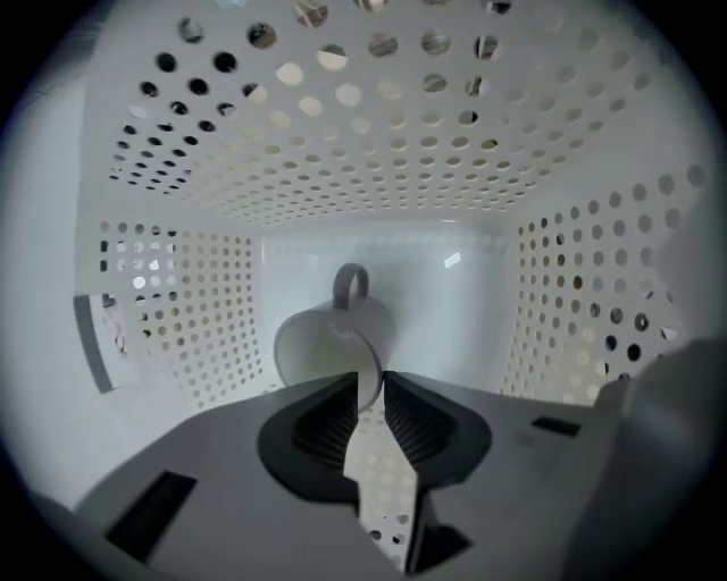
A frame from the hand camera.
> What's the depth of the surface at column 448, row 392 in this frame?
approximately 7.6 centimetres
